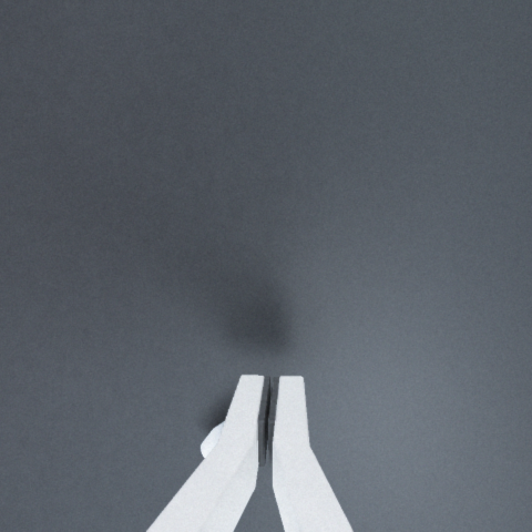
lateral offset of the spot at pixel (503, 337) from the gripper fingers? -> 3 inches right
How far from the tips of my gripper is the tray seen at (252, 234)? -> 2 inches
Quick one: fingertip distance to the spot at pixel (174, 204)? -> 3 inches
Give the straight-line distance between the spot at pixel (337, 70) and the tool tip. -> 4 inches
